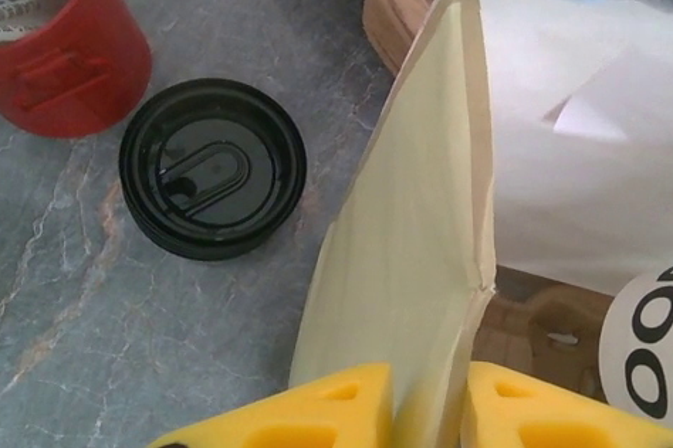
1. What's the planar correction from the current tool axis to the paper bag near (x=401, y=292) (millimetres)? Just the number. Use signs: + is left and down.
[5, -4]
2. Give the lateral move that would center the gripper on the black lid. Answer in millimetres. Just the number. Use signs: + is left.
113
3. You're trying to reach the red cup. Move left or right?
left
